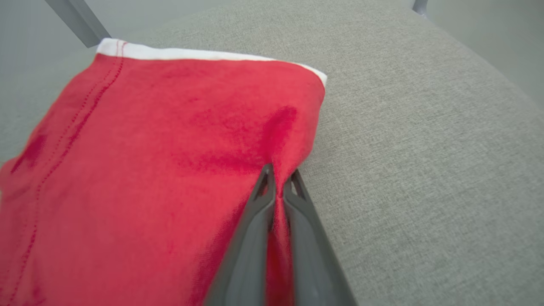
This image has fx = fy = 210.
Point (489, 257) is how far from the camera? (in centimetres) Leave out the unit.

10.5

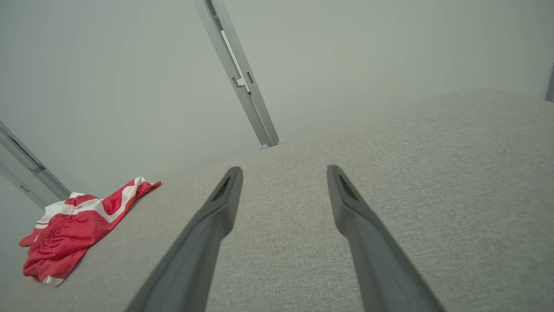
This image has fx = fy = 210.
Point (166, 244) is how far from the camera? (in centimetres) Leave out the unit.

31.4

